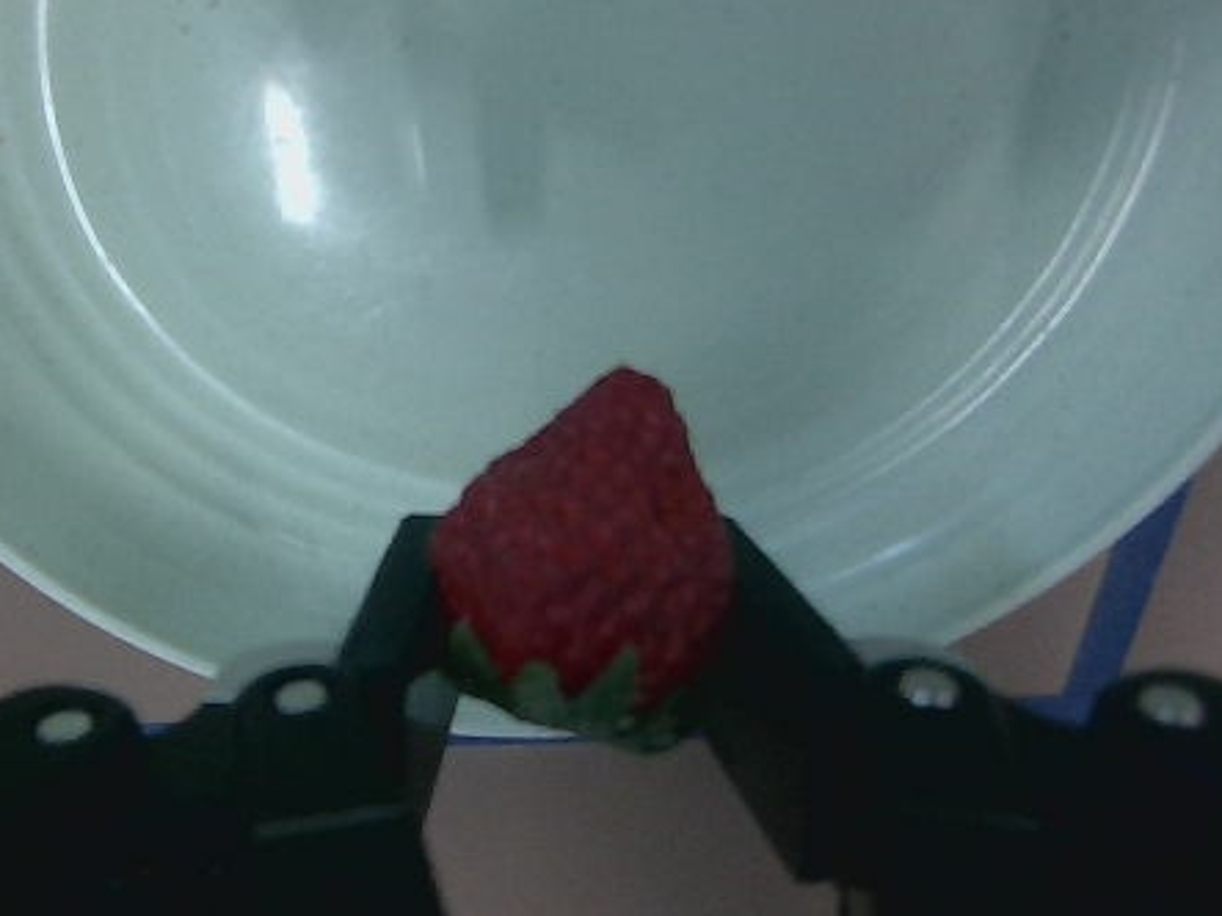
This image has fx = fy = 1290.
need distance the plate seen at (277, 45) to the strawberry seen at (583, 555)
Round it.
3 in.
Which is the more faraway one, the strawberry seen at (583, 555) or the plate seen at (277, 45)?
The plate.
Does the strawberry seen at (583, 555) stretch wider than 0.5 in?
Yes.
